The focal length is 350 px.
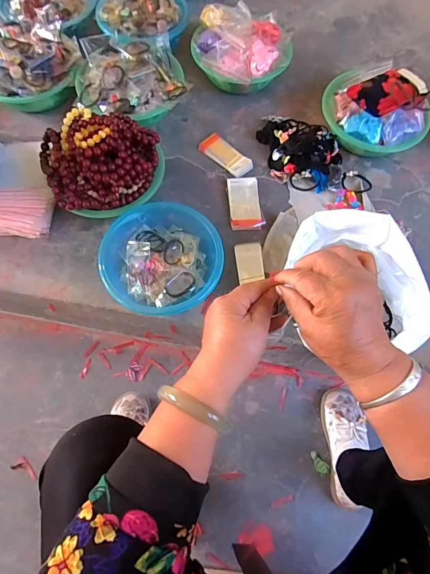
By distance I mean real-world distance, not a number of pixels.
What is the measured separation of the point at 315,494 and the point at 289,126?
0.83 metres

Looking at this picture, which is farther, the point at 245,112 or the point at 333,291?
the point at 245,112

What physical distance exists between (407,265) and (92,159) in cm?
57.9

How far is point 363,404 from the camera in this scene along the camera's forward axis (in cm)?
30.2

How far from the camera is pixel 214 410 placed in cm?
29.5

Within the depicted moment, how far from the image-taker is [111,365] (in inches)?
32.53

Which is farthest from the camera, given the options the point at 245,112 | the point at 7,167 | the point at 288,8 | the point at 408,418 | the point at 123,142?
the point at 288,8

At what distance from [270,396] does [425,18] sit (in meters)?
1.20

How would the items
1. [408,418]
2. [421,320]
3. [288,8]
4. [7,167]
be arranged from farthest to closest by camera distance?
[288,8] → [7,167] → [421,320] → [408,418]

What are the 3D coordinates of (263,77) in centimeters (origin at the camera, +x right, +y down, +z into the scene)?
(11.5, -49.4, 86.2)

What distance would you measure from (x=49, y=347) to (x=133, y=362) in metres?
0.21

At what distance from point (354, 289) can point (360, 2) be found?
1216mm

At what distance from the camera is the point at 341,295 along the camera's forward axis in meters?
0.28

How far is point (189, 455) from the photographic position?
27.9 cm

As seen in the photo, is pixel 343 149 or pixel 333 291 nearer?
pixel 333 291

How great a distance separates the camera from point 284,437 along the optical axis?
77.5 centimetres

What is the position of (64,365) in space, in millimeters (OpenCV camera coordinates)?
(-360, 190, 826)

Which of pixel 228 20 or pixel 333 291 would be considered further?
pixel 228 20

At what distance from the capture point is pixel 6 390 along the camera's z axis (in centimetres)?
79.9

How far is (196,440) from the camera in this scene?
0.28 m

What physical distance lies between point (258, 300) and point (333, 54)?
0.98m

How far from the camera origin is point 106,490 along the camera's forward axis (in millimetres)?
268

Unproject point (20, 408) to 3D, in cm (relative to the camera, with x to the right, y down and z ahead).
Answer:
(-44.3, 27.8, 78.2)
